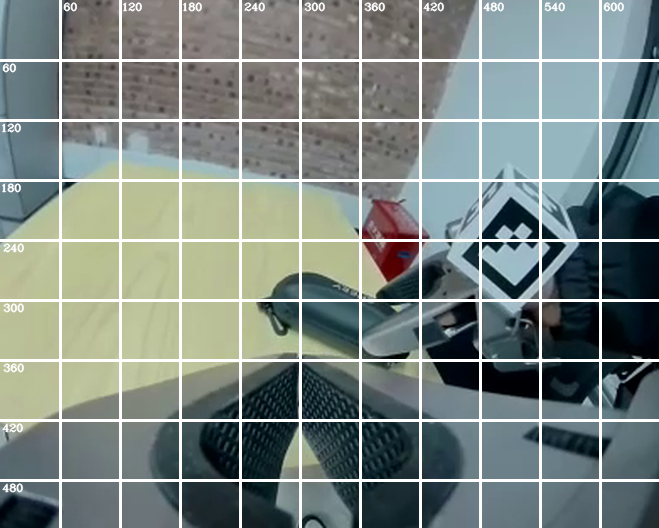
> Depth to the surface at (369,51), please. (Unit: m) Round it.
Around 1.3 metres.
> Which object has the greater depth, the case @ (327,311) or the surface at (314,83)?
The farther one is the surface at (314,83).
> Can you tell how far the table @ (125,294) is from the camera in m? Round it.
The table @ (125,294) sits about 0.2 metres away.
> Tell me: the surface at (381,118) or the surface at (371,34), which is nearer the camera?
The closer one is the surface at (371,34).
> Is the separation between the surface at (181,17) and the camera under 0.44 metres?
No.
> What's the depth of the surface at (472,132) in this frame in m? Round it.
1.3 metres or so.
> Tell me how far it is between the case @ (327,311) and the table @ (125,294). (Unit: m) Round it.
~0.2 metres
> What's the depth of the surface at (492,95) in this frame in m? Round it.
The depth is 1.2 metres.
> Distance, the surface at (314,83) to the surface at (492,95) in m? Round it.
1.1 metres or so.
